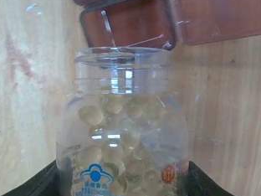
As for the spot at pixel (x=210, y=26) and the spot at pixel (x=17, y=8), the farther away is the spot at pixel (x=17, y=8).
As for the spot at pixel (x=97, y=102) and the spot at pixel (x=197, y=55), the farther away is the spot at pixel (x=197, y=55).
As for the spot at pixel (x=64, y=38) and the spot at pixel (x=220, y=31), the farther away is the spot at pixel (x=64, y=38).
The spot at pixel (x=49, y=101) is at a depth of 17.7cm.
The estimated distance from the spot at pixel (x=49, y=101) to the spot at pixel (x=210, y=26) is 9.2cm.
